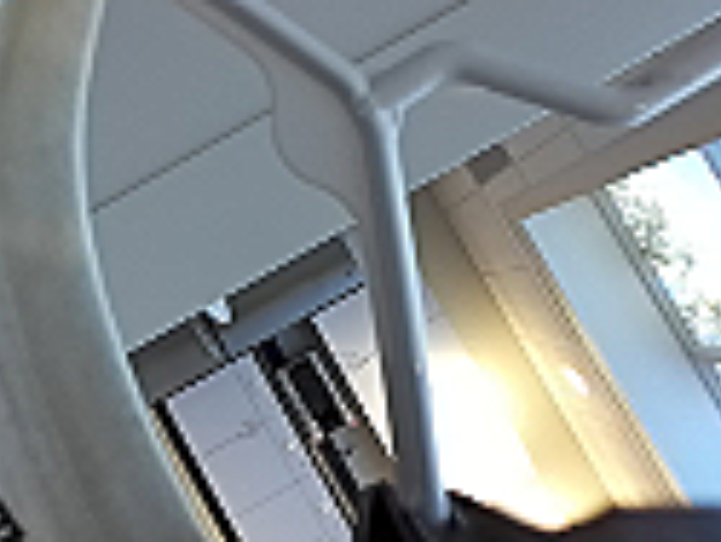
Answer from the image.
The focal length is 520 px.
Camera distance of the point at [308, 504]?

About 332 cm

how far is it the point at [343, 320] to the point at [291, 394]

About 61 cm

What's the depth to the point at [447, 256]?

About 361 cm

